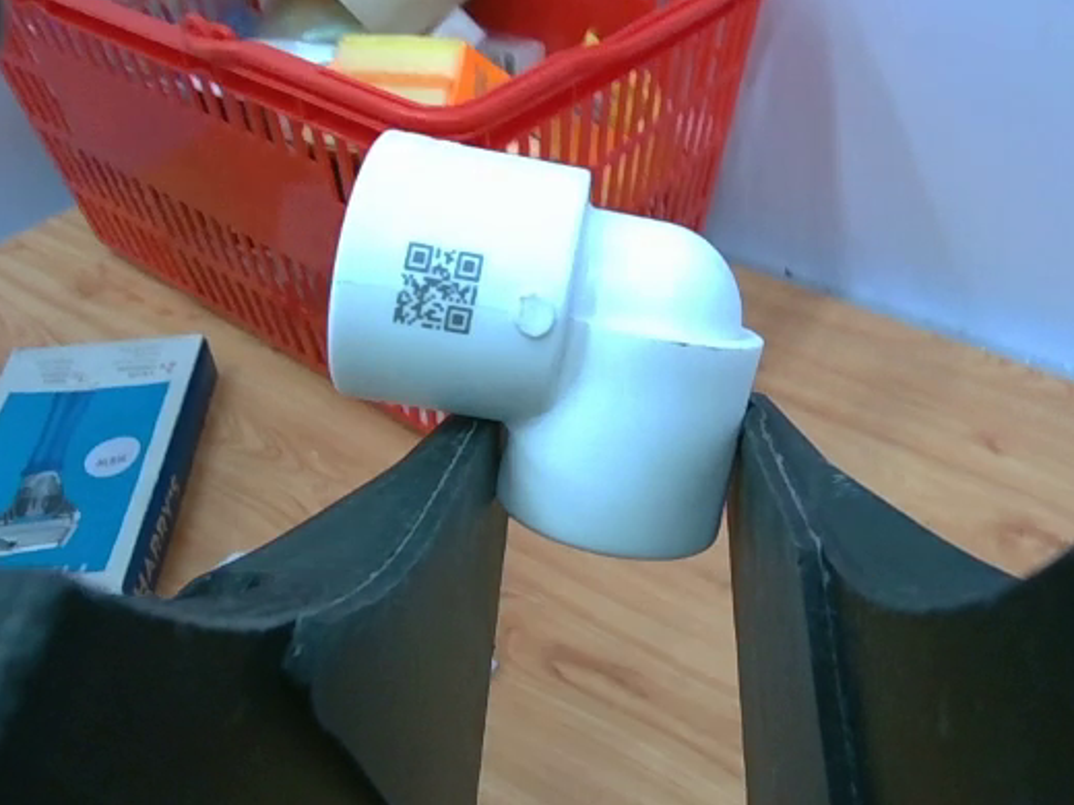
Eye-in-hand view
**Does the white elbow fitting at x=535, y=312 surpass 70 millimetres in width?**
No

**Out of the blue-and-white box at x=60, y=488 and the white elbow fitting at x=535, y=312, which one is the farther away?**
blue-and-white box

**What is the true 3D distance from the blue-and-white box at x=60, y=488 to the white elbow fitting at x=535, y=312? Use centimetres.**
45.5

